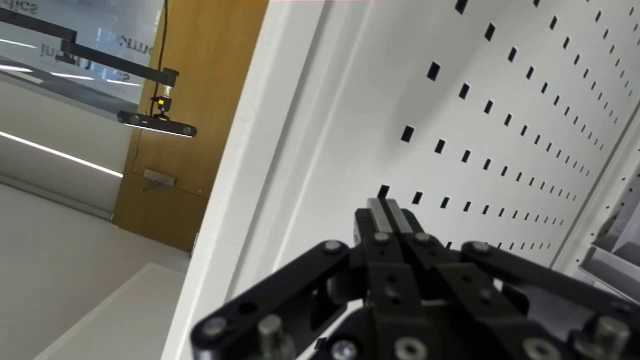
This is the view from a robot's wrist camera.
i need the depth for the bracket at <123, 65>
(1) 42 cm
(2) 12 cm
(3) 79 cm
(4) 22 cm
(3)
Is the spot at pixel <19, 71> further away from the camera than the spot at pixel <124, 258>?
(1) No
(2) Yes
(2)
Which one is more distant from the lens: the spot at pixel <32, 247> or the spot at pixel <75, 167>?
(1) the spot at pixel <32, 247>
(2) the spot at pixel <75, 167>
(2)
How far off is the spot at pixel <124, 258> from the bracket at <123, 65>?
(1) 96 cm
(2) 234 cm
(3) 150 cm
(2)
